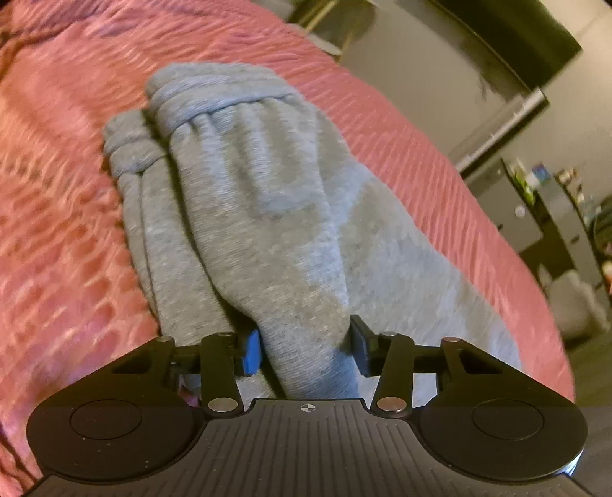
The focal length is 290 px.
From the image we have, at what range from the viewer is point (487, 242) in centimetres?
45.3

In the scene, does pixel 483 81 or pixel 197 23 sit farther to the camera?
pixel 483 81

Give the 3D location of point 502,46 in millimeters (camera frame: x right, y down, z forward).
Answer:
(1149, -1228, 1055)

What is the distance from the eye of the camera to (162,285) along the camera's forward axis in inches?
5.17

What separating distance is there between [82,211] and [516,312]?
58.6 centimetres

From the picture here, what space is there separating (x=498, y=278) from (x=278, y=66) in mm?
479

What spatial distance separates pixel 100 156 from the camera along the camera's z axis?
15.8cm

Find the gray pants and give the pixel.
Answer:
[267, 214]

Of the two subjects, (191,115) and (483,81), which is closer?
(191,115)

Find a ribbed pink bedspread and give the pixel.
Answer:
[57,191]

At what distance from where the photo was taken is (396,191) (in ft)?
1.092

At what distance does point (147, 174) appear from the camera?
0.151 metres

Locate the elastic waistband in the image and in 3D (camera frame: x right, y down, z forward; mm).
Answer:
(214, 99), at (-58, -95, 153)

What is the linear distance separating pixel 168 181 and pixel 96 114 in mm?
124

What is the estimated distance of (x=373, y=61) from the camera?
1.575m

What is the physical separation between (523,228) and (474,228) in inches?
45.97

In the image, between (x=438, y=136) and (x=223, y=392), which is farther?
(x=438, y=136)

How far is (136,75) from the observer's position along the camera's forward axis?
0.213 metres

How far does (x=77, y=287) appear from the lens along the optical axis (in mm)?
122

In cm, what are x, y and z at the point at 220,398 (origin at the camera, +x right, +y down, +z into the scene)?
(-2.2, 3.6, 6.3)
